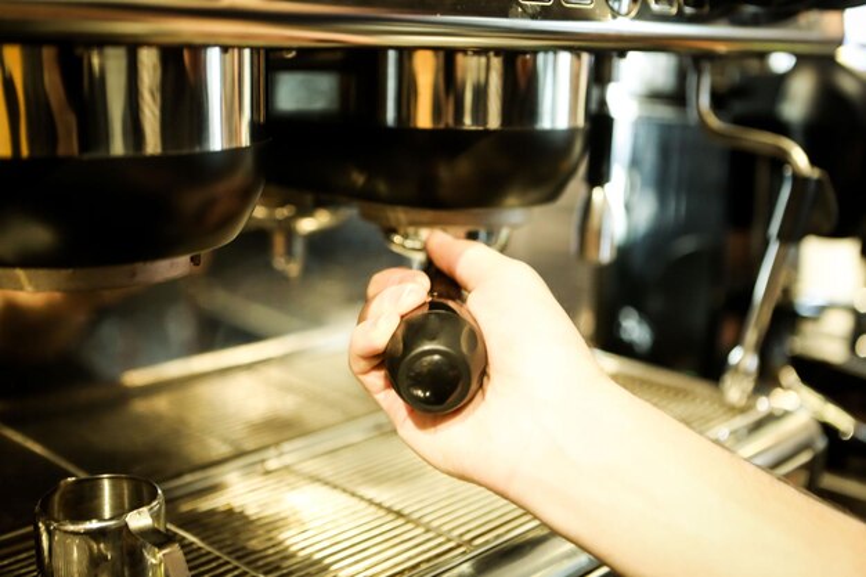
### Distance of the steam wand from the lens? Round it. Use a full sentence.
The photo places the steam wand at a depth of 92 centimetres.

